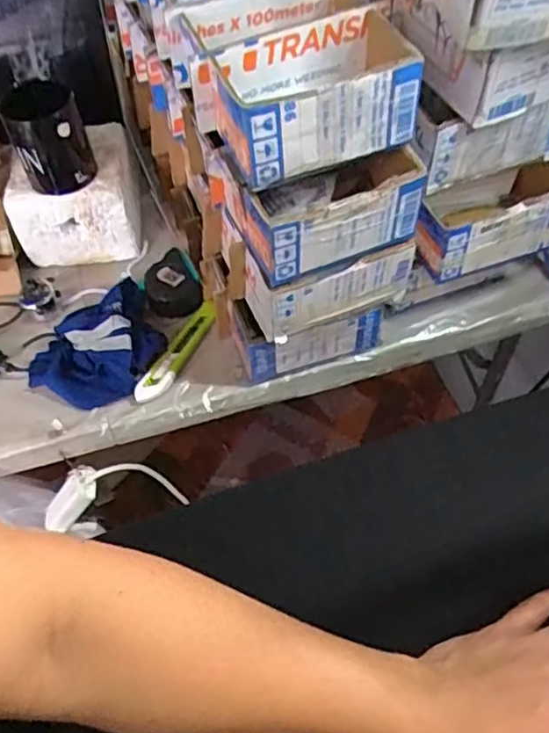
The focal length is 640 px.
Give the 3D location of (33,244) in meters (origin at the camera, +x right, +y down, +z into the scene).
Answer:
(-0.311, -0.157, 0.831)

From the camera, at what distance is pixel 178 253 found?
85.3 centimetres

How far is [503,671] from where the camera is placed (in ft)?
1.269

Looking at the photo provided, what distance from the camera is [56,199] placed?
0.783 metres

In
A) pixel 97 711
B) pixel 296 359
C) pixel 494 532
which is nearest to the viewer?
pixel 97 711

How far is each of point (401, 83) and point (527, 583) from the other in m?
0.397

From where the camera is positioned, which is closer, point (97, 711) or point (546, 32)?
point (97, 711)

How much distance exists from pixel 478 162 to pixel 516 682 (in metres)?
0.502

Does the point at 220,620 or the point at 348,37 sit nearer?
the point at 220,620

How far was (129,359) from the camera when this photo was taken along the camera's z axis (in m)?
0.732

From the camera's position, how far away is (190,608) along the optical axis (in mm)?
328

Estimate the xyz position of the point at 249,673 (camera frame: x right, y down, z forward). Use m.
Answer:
(-0.013, 0.162, 0.331)

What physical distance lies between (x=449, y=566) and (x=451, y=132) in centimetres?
39.8

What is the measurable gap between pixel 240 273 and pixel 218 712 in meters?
0.448

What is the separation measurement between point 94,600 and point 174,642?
47mm

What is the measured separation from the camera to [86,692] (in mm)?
301

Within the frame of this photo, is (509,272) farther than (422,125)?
Yes

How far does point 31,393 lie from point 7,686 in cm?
51.9

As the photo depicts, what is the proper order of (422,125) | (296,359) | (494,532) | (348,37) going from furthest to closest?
(296,359)
(422,125)
(348,37)
(494,532)

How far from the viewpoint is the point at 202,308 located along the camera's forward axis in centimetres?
80.6

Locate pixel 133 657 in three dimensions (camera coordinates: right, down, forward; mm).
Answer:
(-69, 143, 307)

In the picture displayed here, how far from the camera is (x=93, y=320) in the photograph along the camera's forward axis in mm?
765

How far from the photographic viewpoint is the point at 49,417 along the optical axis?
2.368 ft
